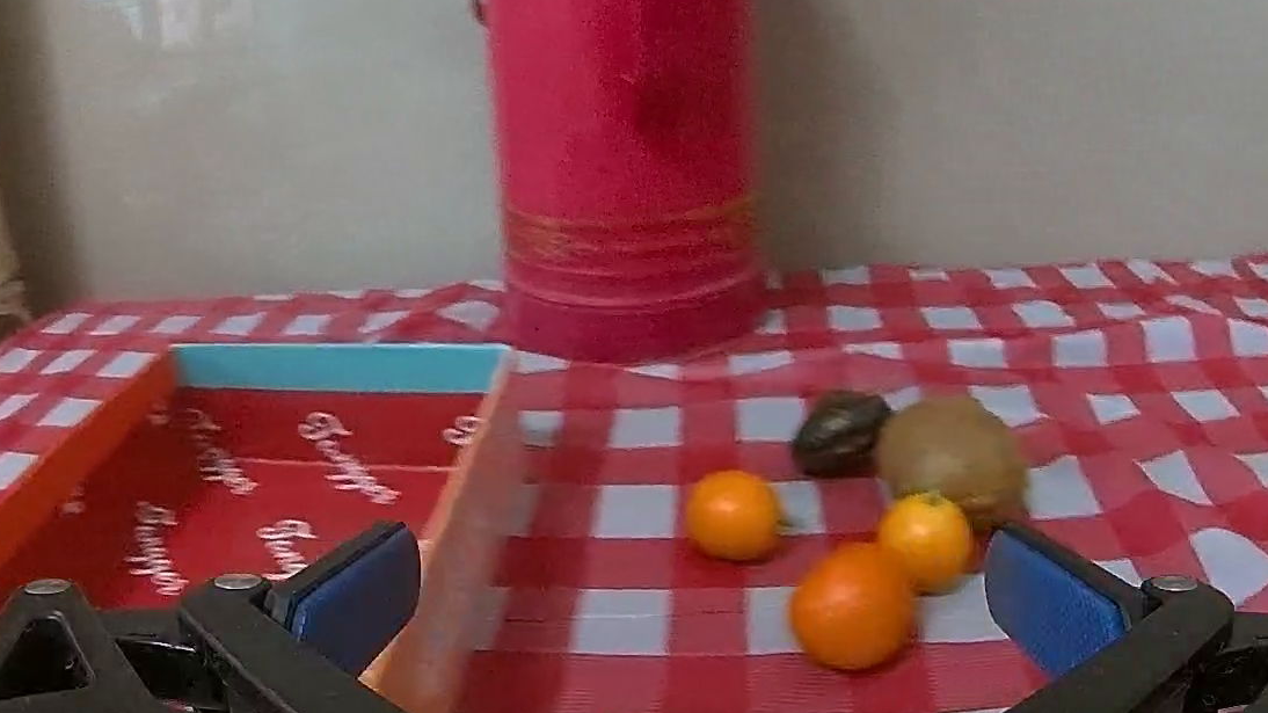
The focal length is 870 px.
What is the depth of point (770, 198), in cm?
56.9
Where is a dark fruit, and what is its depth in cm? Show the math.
Pixel: (844, 422)
Endpoints: (823, 476), (855, 392)
Size in pixels = sqrt((855 - 823)**2 + (476 - 392)**2) = 90 px
Real size ~ 3.6 cm
Depth = focal length * real size / size in pixels = 870 * 3.6 / 90 = 34.8 cm
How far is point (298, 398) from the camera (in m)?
0.342
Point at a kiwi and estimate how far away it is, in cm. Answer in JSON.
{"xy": [947, 443], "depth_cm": 29.9}
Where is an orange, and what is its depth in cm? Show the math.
Pixel: (851, 611)
Endpoints: (799, 643), (907, 575)
Size in pixels = sqrt((907 - 799)**2 + (643 - 575)**2) = 128 px
Real size ~ 3.7 cm
Depth = focal length * real size / size in pixels = 870 * 3.7 / 128 = 25.1 cm
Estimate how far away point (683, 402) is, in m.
0.405
